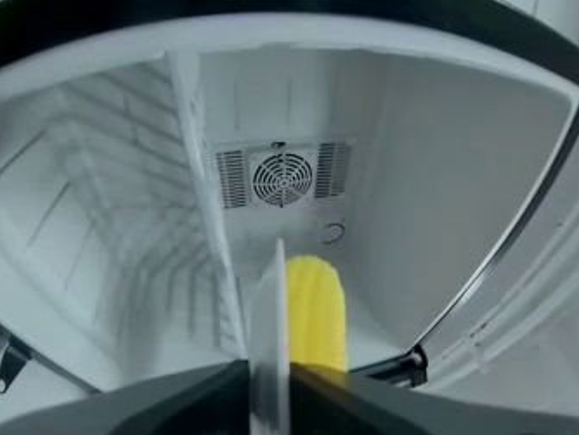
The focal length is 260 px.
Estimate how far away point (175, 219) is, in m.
0.35
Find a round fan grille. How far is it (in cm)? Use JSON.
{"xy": [281, 179], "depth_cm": 33.6}
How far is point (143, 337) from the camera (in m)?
0.34
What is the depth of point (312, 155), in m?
0.33
